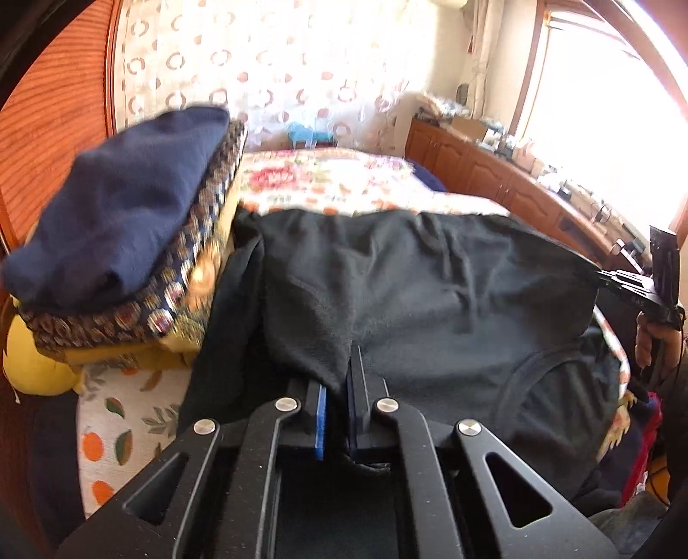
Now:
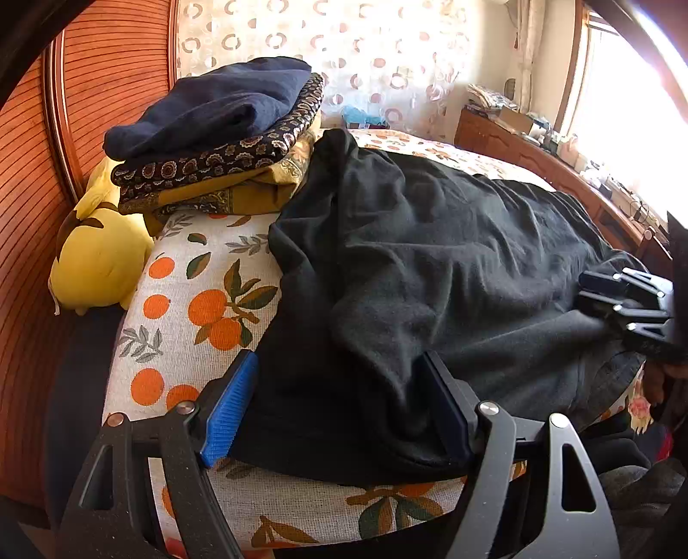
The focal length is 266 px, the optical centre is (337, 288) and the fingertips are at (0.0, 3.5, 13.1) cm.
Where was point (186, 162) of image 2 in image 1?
[76, 327]
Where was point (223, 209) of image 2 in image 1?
[132, 367]
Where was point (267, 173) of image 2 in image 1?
[160, 346]
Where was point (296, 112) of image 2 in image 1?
[193, 215]
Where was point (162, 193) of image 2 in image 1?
[67, 351]
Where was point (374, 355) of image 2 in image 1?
out of view
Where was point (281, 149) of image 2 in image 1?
[160, 330]
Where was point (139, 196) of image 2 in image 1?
[48, 349]
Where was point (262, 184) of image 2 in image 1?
[160, 350]
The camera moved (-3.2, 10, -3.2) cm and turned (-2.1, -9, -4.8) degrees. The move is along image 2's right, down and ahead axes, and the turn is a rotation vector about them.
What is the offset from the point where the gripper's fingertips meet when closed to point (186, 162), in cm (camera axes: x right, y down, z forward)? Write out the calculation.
Match in image 1: (76, 327)
Lens distortion: too large to triangulate
Estimated depth ≈ 15.7 cm
Right of the camera ≈ -11.2 cm
Down from the camera ≈ -9.4 cm
From the fingertips = (right, down, depth) - fingertips = (-11.2, -9.4, 15.7) - (0.0, 3.5, 13.1) = (-11.2, -12.9, 2.6) cm
Is that point where the fingertips would close? no
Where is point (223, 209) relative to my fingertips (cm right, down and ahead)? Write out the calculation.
Match in image 1: (132, 367)
Lens distortion: too large to triangulate
Estimated depth ≈ 19.1 cm
Right of the camera ≈ -9.1 cm
Down from the camera ≈ -6.3 cm
From the fingertips = (right, down, depth) - fingertips = (-9.1, -6.3, 19.1) - (0.0, 3.5, 13.1) = (-9.1, -9.8, 6.0) cm
Is that point where the fingertips would close? no
